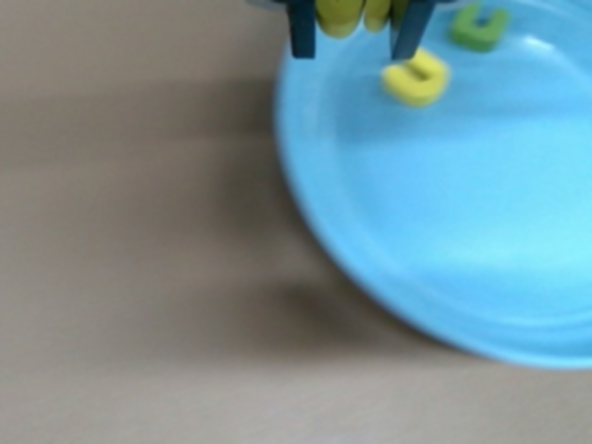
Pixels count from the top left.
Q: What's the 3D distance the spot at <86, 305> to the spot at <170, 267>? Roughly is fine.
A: 3 cm
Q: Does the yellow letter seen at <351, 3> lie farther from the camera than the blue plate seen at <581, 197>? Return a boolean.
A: false
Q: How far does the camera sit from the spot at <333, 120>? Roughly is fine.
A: 21 cm
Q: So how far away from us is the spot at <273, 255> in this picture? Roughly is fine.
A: 20 cm
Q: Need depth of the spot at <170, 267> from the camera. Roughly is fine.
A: 20 cm
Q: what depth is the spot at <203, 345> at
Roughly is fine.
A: 19 cm
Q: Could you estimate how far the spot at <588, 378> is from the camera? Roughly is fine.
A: 18 cm
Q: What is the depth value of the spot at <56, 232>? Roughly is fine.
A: 20 cm
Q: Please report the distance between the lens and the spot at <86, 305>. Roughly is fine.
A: 19 cm
